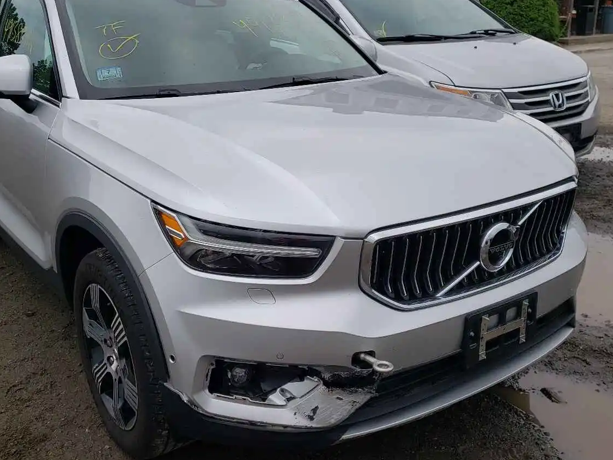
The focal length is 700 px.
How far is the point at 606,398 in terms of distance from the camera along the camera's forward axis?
10.7 feet

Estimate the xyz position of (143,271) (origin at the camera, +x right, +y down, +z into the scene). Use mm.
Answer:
(-539, 137, 2306)

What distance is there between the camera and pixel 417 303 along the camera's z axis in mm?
2297

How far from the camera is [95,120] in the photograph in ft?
9.16

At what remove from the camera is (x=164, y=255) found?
2240 mm

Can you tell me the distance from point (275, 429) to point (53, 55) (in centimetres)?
199

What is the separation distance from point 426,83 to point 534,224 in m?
3.24

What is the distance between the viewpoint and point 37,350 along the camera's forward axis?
3644mm

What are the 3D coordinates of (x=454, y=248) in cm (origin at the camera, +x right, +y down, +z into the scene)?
(49, 6, 237)

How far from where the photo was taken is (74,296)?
2.85 meters

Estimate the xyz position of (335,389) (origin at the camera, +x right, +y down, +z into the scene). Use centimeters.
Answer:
(9, 49, 220)

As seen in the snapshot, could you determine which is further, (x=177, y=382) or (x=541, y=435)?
(x=541, y=435)

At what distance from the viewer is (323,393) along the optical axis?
219 centimetres

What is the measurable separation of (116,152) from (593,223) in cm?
407

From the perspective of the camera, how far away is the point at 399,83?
3602mm

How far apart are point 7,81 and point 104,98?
419 mm

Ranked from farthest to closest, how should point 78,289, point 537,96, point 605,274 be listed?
1. point 537,96
2. point 605,274
3. point 78,289

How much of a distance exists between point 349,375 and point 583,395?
5.27 ft

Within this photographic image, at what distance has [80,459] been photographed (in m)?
2.82

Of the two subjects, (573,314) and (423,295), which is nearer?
(423,295)

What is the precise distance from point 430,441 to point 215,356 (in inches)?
47.5

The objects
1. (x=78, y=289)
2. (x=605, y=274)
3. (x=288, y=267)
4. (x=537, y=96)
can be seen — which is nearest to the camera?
(x=288, y=267)

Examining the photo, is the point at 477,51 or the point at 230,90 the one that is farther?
the point at 477,51
